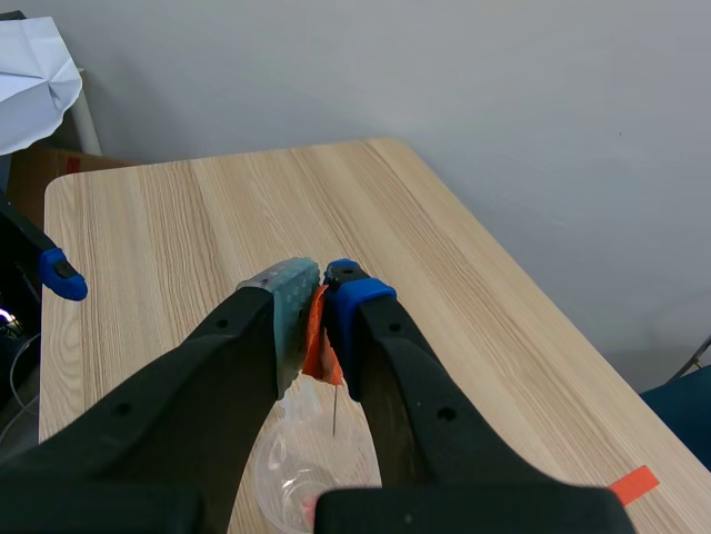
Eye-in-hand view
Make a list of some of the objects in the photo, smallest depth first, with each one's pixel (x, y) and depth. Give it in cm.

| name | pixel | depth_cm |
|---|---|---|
| clear plastic cup | [300, 458] | 40.4 |
| crumpled white paper | [39, 78] | 73.2 |
| brown cardboard box | [32, 168] | 95.8 |

